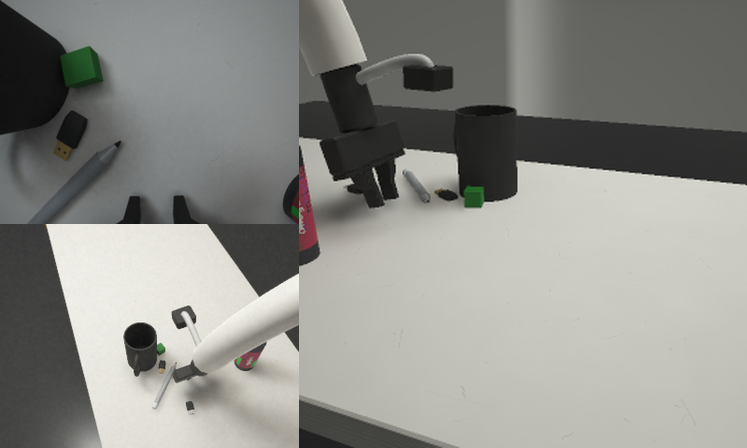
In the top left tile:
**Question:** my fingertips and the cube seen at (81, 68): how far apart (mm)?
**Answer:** 108 mm

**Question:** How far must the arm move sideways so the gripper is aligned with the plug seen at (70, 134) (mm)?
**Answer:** 60 mm left

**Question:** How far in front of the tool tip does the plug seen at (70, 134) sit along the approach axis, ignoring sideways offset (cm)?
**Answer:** 1.3 cm

